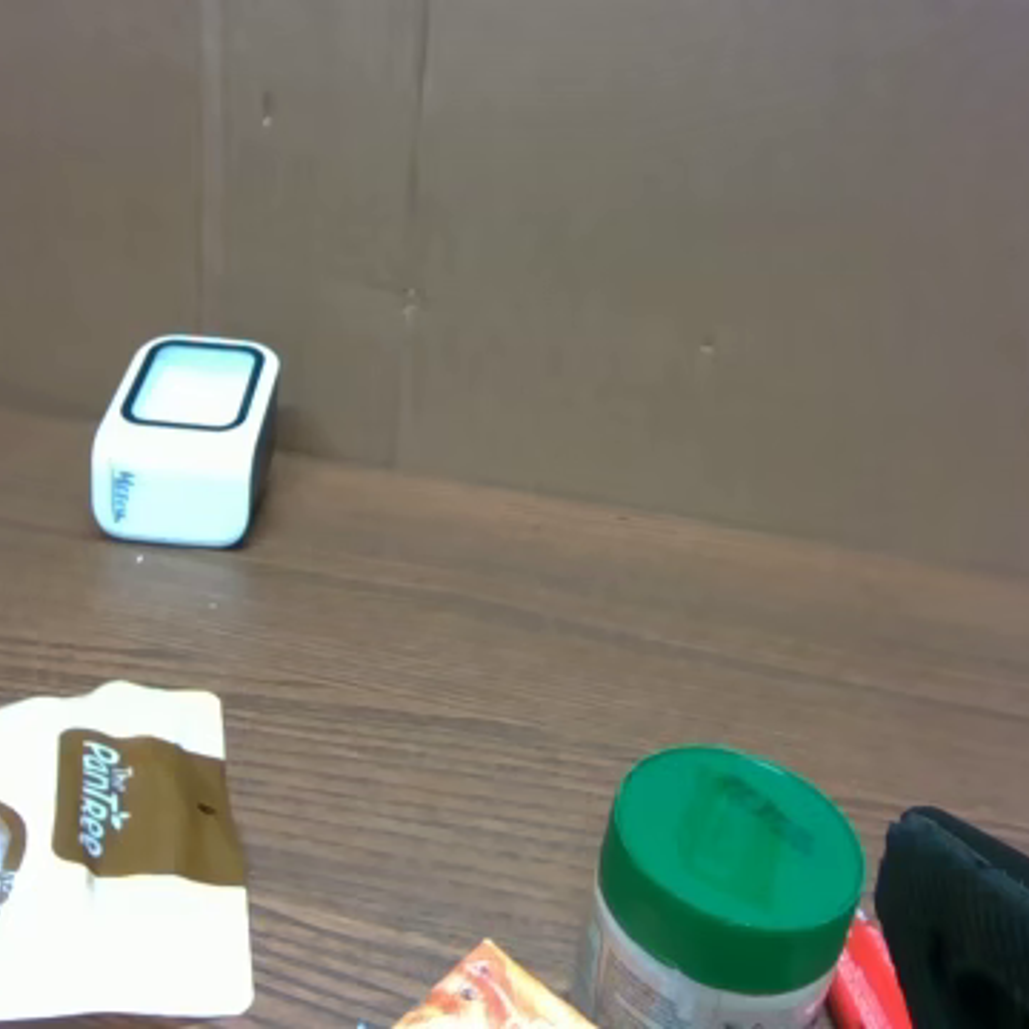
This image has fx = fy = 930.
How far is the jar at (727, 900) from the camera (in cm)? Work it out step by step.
Physical size ≈ 6.1 cm
Opposite edges: (599, 875), (846, 923)
Size in pixels = √((846 − 599)² + (923 − 875)²) = 252 px
Depth = focal length × physical size / size in pixels = 930 × 6.1 / 252 = 22.5 cm
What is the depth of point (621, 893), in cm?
24.3
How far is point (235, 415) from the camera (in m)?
0.529
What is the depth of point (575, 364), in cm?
59.5
